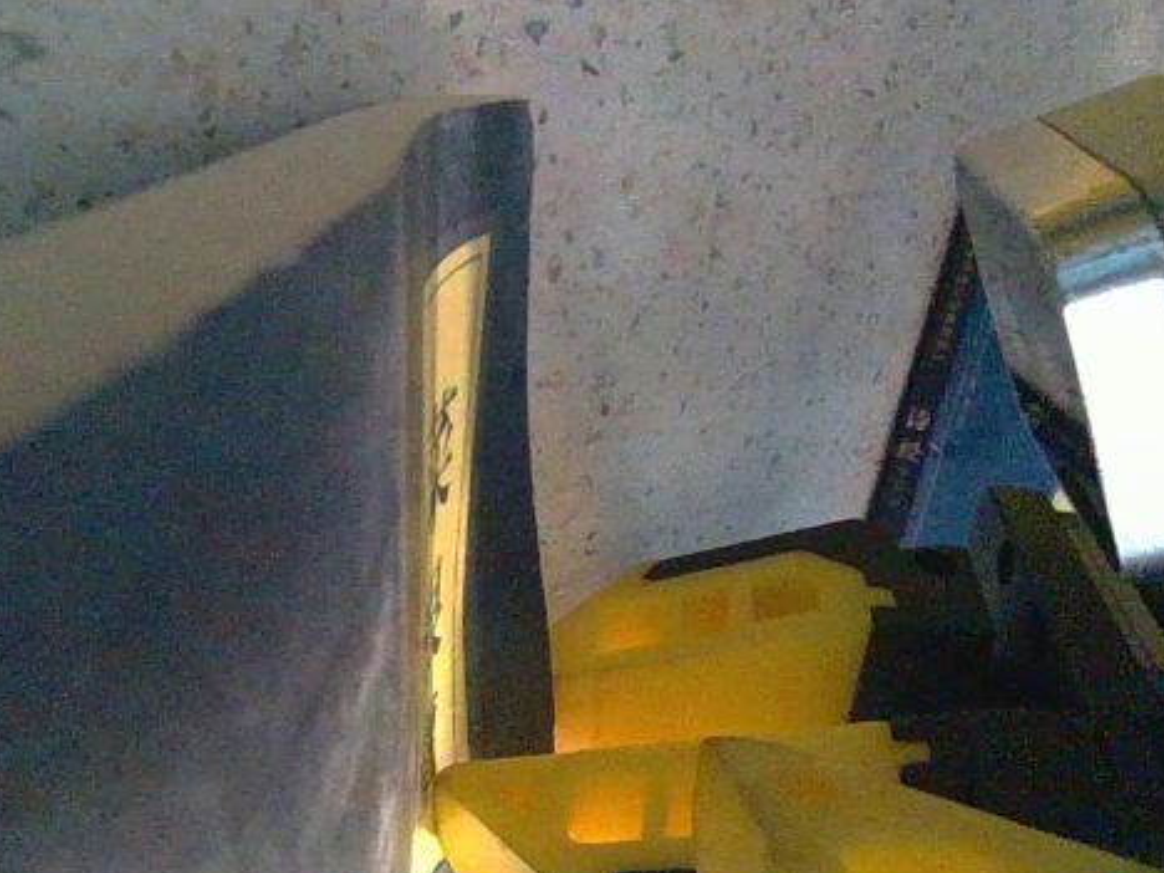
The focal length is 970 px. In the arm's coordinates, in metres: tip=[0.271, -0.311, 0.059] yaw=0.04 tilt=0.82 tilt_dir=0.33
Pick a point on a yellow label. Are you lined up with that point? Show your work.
Yellow label: at (453, 297)
Spot straight below the gripper: (326, 673)
Error right in the picture ≈ 0.029 m
Error up in the picture ≈ 0.041 m
Picture right, in the arm's axes = (cos(yaw), sin(yaw)) = (cos(0.04), sin(0.04)) = (0.999, 0.040)
Picture up, in the arm's axes = (-sin(yaw), cos(yaw)) = (-0.040, 0.999)
Move = error right * picture right + error up * picture up = 0.029 * (0.999, 0.040) + 0.041 * (-0.040, 0.999) = (0.027, 0.042) m
New position = tip + move = (0.271, -0.311) + (0.027, 0.042) = (0.298, -0.269) m
Length of the move = sqrt(0.027^2 + 0.042^2) = 0.050 m
Lined up (within 0.02 m)? 0.050 >= 0.02, so no
